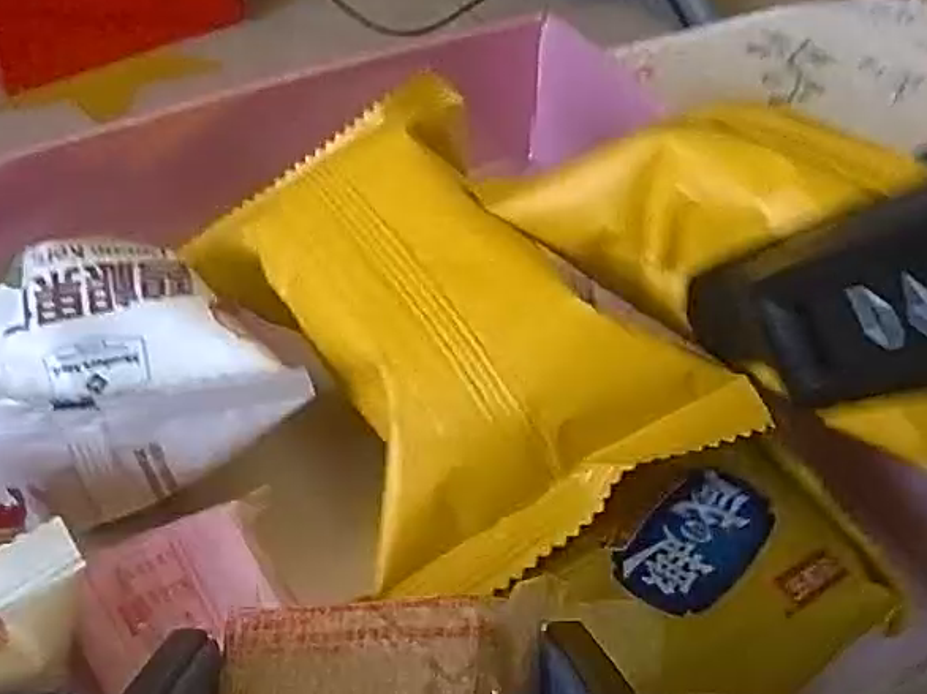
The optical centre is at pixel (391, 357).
### Can you work out the 3D position of the blue logo relative to the camera? Please use x right, y down, z forward and give the numbers in cm.
(5.9, 3.5, 19.6)

